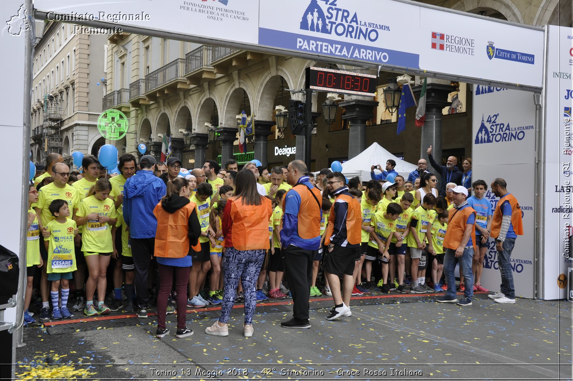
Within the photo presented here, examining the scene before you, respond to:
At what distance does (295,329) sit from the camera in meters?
6.58

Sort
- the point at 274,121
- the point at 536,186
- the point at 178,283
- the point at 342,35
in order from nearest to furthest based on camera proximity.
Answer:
the point at 178,283 → the point at 342,35 → the point at 536,186 → the point at 274,121

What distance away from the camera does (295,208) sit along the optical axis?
6.65 meters

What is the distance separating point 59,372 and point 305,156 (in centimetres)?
633

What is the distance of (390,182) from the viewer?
1133 cm

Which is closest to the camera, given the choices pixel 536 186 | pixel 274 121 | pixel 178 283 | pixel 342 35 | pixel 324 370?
pixel 324 370

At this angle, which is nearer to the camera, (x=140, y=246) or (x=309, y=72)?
(x=140, y=246)

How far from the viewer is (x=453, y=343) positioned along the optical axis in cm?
618

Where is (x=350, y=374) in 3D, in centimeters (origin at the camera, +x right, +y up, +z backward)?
(62, -177, -499)

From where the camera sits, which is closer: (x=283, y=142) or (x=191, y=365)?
(x=191, y=365)

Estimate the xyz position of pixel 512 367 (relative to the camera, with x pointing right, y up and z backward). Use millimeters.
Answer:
(2357, -1847, -5375)

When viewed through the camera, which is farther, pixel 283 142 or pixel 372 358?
pixel 283 142

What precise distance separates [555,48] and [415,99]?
23.4 feet

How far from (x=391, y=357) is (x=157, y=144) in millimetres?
29797

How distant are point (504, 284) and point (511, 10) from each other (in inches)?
311

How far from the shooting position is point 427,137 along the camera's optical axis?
15617mm

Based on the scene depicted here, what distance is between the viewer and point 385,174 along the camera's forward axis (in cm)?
1376

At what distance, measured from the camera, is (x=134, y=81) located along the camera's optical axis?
119 feet

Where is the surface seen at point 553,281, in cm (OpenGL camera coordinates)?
(492, -168, -948)

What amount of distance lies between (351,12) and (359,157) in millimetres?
8095

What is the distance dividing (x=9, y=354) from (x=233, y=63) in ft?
70.0

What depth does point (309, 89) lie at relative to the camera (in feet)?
33.0

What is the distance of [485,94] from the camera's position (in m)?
10.6
